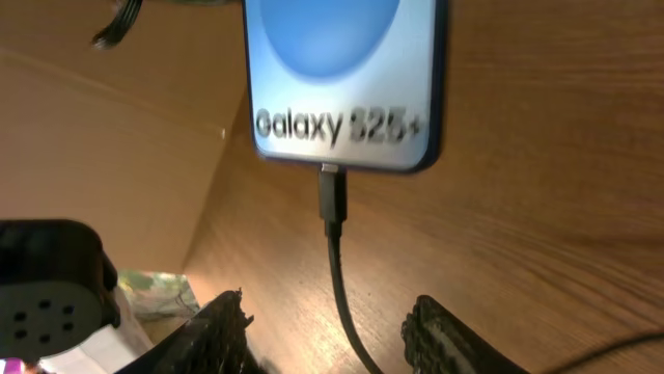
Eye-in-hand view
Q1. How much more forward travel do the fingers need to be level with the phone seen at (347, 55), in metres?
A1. Approximately 0.033 metres.

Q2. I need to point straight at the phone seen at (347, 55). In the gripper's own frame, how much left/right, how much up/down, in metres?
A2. 0.005 metres to the right, then 0.065 metres up.

